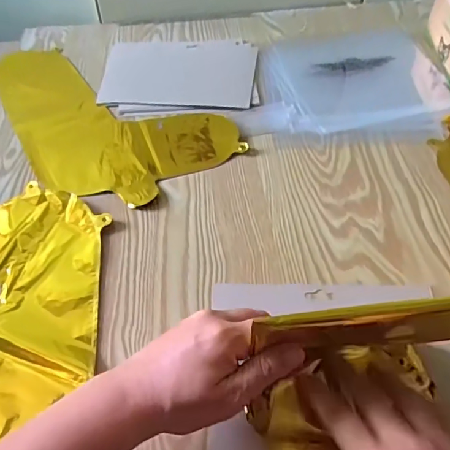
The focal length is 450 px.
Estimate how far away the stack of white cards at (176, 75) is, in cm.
66.6
